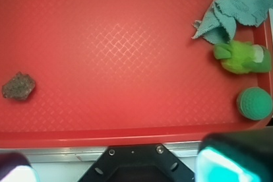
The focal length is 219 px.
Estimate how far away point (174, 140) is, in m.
0.269
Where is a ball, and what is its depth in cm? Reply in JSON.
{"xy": [254, 103], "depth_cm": 25.4}
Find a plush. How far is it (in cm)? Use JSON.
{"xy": [242, 56], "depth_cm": 25.7}
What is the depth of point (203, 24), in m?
0.271
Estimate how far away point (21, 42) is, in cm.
28.2
